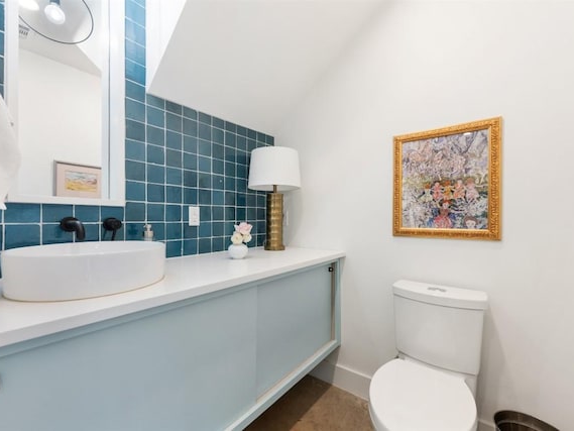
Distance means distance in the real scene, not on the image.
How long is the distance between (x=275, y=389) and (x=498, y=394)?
1.03 metres

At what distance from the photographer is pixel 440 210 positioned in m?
1.39

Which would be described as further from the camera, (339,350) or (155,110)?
(339,350)

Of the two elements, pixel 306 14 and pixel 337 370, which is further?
pixel 337 370

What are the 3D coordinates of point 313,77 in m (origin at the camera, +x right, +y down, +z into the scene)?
(0.17, -0.92, 1.79)

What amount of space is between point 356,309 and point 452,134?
1.11 meters

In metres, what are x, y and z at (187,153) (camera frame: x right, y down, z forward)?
(-0.57, -0.35, 1.51)

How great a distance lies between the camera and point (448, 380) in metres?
1.08

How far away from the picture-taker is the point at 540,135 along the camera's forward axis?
1163mm

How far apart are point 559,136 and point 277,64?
4.57 feet

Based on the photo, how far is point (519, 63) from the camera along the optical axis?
121cm

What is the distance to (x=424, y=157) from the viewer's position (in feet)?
4.69

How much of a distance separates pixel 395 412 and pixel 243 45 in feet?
5.71

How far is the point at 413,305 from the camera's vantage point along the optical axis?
4.17 feet

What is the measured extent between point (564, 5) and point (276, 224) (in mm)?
1666

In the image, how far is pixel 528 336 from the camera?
1.19m

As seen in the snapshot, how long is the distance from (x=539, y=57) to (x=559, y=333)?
117 centimetres

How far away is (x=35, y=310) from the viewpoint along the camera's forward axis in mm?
632

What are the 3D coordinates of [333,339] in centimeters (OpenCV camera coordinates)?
(29, 79, 171)

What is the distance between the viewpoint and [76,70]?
4.10 ft

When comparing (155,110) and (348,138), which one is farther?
(348,138)
